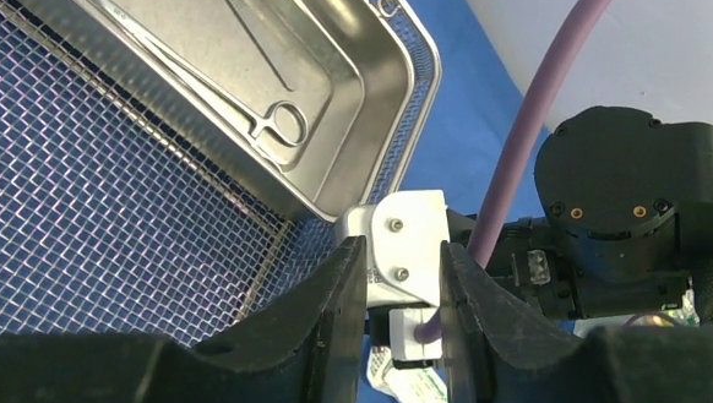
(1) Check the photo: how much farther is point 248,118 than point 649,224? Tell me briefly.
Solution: About 6.1 inches.
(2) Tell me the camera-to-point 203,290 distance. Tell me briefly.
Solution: Approximately 11.7 inches.
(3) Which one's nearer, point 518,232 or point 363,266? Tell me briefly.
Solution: Closer: point 363,266
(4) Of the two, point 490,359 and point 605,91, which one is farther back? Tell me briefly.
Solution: Point 605,91 is further away.
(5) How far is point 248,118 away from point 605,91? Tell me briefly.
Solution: About 18.7 inches, straight-line.
